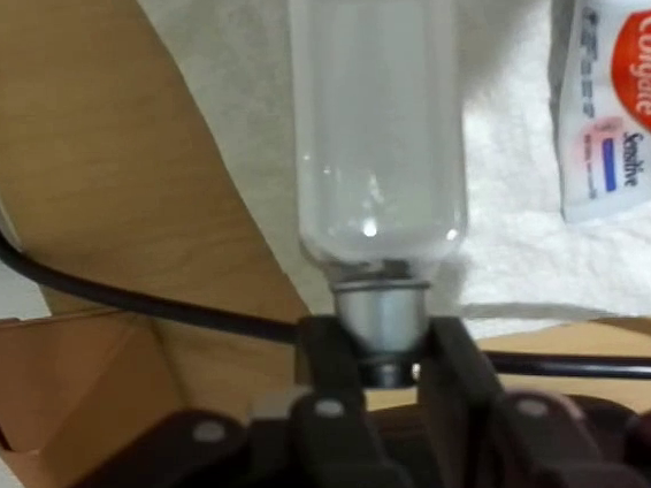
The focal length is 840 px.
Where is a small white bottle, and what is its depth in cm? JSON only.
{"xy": [378, 119], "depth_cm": 15.5}
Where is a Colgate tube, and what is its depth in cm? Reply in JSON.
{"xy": [637, 89], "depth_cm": 21.3}
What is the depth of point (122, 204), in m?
0.264
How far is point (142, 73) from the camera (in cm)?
23.3
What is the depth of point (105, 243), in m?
0.276
